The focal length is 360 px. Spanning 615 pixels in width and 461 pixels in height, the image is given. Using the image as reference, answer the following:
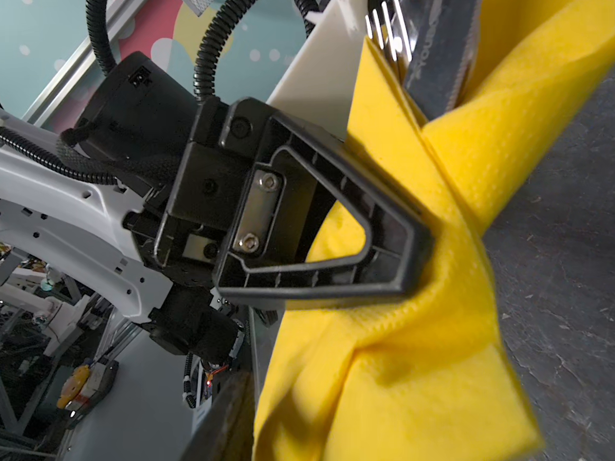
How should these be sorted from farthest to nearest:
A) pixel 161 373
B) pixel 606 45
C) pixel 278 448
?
pixel 161 373, pixel 278 448, pixel 606 45

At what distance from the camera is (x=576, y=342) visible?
0.831 feet

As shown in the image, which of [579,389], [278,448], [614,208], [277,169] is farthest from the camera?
[614,208]

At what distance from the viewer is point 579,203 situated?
0.984ft

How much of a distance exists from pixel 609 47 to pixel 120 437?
78.9 cm

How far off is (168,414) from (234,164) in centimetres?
56.3

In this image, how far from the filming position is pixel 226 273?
0.12 meters

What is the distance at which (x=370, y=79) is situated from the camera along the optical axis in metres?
0.09

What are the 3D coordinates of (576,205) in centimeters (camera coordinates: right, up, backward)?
(23.4, 2.1, -30.1)

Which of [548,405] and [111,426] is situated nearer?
[548,405]

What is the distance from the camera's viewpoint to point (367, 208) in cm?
8.5

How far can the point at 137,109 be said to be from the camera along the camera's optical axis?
183 millimetres

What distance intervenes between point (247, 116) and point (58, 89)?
2.150ft

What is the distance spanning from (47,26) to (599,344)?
2.657 feet

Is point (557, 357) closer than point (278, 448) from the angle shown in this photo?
No

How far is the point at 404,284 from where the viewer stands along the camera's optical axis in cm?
7.1

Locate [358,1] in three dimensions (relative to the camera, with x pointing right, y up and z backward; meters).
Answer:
(0.019, 0.082, -0.127)

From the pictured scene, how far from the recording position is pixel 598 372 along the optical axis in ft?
0.78

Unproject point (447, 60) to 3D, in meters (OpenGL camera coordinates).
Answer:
(0.032, 0.037, -0.078)

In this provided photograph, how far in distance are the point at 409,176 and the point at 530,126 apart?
0.083ft

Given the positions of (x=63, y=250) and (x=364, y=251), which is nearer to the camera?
(x=364, y=251)

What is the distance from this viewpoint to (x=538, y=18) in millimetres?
74

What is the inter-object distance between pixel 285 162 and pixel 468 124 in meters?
0.06
